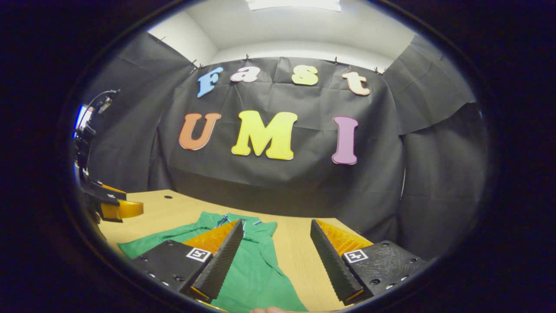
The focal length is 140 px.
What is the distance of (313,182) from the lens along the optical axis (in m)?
0.71

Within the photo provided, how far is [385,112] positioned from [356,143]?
0.41m

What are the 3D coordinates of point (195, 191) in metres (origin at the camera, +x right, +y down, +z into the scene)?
(-0.529, 0.220, 0.747)

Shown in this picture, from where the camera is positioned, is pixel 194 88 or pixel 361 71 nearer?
pixel 361 71

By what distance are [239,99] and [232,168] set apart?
536 millimetres

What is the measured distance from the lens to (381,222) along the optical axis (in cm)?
58.0

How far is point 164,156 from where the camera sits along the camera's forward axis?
0.77 m

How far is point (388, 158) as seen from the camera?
0.65 m

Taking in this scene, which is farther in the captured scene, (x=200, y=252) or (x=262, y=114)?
(x=262, y=114)

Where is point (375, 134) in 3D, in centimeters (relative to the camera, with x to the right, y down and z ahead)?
(59.2, -17.6, 68.9)

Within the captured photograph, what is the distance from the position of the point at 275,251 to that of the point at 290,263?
0.235ft

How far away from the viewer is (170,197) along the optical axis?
62.9cm

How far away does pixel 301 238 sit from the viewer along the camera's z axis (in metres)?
0.46

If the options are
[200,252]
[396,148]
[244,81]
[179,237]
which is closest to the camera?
[200,252]

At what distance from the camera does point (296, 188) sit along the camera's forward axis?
71.3 centimetres

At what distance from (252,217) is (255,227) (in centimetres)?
12.3

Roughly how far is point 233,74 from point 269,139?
794mm

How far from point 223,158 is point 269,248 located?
1.930 ft

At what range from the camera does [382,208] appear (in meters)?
0.60

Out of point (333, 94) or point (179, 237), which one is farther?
point (333, 94)

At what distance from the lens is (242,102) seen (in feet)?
2.76

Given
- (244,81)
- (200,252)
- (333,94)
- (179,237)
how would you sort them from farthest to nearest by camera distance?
(244,81), (333,94), (179,237), (200,252)

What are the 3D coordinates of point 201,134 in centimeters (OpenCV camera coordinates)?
(-51.5, -19.5, 80.9)
